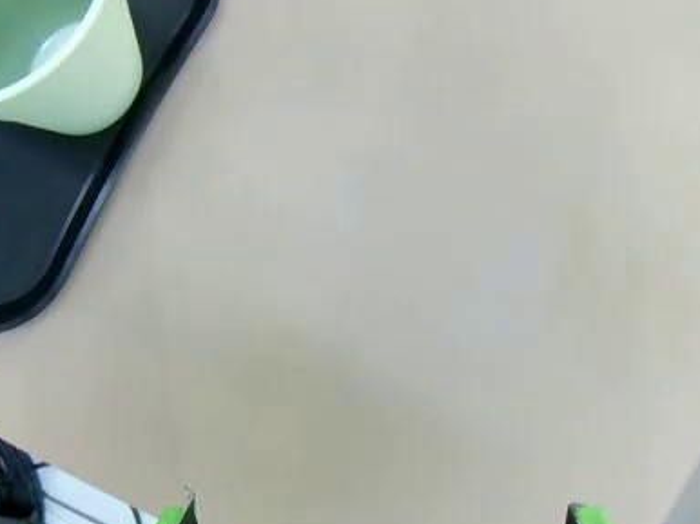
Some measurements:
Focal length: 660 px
Pixel (586, 138) is at a depth of 38.9 cm.
From pixel (657, 436) to pixel (62, 291) it is 39.5 cm.
From the lens, pixel (655, 153) is about 39.9 cm away.
The camera depth at pixel (657, 436) is 41.4 cm.
In camera coordinates, pixel (153, 350) has a depth of 34.8 cm.
